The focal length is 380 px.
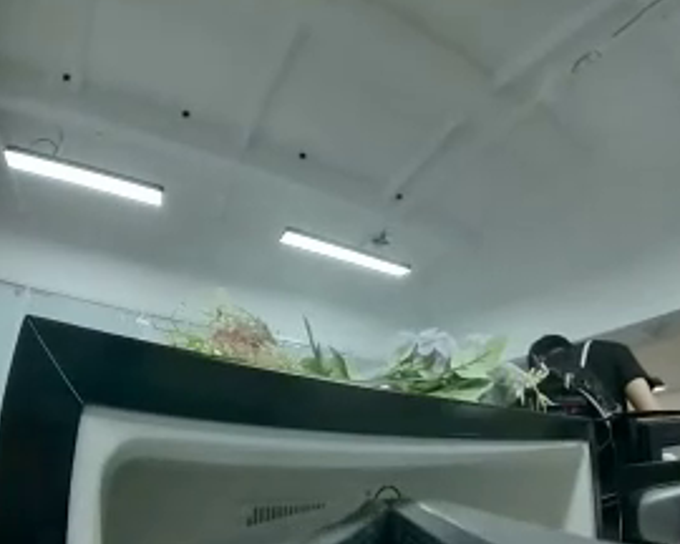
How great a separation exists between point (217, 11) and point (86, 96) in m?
1.56

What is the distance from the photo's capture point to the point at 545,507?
0.28m

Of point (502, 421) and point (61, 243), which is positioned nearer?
point (502, 421)

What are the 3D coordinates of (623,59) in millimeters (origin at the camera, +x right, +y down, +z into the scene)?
(2116, -1753, 2320)

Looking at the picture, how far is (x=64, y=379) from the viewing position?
0.10 metres

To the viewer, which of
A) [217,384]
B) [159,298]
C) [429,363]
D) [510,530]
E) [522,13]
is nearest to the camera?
[510,530]

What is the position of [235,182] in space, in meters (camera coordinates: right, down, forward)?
(-1.107, -0.949, 4.029)

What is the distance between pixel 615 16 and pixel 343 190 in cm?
295.7

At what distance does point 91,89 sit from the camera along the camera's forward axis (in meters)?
3.12

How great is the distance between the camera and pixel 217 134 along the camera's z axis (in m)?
3.62

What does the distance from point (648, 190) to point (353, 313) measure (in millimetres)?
3964

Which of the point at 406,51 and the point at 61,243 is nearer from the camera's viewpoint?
the point at 406,51

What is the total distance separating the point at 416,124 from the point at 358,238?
5.819ft

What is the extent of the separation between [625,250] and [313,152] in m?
3.64

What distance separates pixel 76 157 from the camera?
359.2 centimetres

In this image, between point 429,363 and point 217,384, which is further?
point 429,363

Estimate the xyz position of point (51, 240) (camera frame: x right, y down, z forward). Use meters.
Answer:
(-3.058, -0.400, 3.666)

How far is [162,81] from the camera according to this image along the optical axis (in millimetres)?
3104

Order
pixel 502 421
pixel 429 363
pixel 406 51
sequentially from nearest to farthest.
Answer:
pixel 502 421, pixel 429 363, pixel 406 51

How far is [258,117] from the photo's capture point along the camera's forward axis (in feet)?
11.29

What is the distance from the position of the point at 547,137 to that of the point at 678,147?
1337 millimetres

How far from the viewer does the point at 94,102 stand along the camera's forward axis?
3.22 m

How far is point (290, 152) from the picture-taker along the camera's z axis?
149.91 inches
